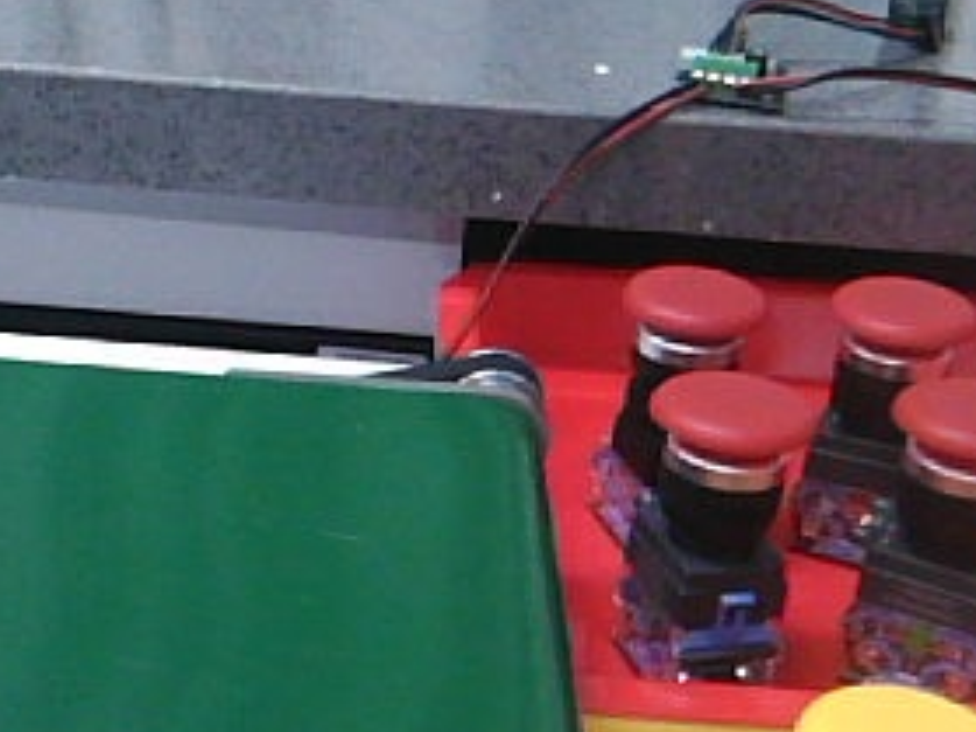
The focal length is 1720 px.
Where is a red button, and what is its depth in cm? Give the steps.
Position in the image: (725, 415)
Endpoints: (655, 418), (816, 418)
Span in pixels = 816 - 655 = 161 px
Physical span ~ 3.7 cm
Distance = focal length * physical span / span in pixels = 1720 * 3.7 / 161 = 39.5 cm
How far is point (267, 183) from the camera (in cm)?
56.6
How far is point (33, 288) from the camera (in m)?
0.607
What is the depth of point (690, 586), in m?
0.409
